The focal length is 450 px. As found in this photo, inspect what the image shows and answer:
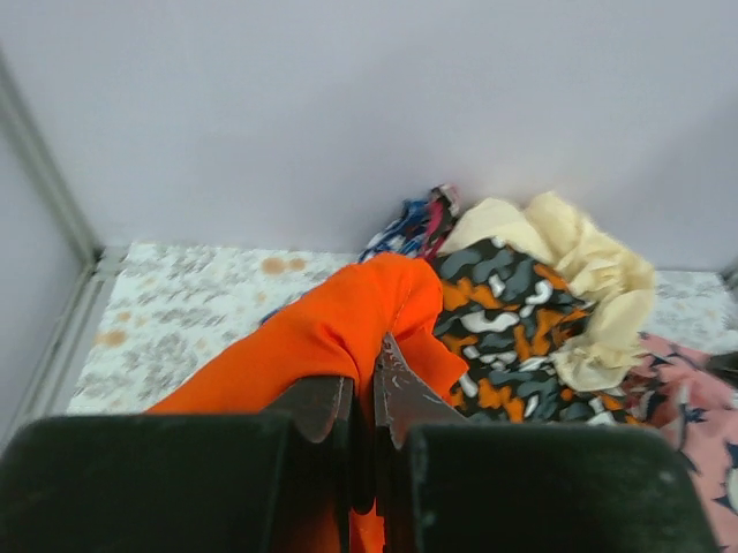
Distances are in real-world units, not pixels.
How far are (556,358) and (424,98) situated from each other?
0.35 meters

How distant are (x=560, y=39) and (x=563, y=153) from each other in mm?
169

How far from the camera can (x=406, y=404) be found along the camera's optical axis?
8.2 cm

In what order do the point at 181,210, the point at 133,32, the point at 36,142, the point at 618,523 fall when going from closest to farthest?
the point at 618,523
the point at 133,32
the point at 36,142
the point at 181,210

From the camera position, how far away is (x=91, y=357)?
0.61 metres

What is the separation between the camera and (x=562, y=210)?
0.63 metres

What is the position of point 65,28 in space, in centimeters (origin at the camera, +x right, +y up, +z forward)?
(-32.7, 27.0, 47.6)

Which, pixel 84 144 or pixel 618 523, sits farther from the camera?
pixel 84 144

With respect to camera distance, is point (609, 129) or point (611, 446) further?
point (609, 129)

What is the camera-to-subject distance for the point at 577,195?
2.307ft

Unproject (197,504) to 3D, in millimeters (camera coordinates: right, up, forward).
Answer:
(-14, -18, 35)

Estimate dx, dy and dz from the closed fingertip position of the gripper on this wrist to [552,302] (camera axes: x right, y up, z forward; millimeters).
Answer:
(205, -5, 351)

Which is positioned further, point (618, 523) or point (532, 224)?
point (532, 224)

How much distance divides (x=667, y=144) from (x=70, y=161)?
835 mm

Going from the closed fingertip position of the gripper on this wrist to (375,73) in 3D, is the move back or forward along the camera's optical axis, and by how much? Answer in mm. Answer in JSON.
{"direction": "forward", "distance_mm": 382}

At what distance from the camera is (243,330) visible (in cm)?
67.0

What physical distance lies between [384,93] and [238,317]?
38.2cm

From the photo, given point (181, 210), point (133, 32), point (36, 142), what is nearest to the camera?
point (133, 32)

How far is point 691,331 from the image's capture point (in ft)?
2.56

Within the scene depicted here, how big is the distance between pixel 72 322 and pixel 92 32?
0.40m

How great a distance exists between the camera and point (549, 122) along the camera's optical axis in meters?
0.59

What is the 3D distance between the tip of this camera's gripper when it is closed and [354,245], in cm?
63.2

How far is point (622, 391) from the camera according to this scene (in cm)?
53.0

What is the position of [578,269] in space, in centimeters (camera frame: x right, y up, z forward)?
(28.2, 1.6, 60.7)

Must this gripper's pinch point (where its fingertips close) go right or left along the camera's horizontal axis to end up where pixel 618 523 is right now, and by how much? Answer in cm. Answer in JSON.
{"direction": "right", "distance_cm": 1.9}

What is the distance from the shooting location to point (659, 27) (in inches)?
19.92

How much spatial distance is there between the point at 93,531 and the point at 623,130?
0.72 m
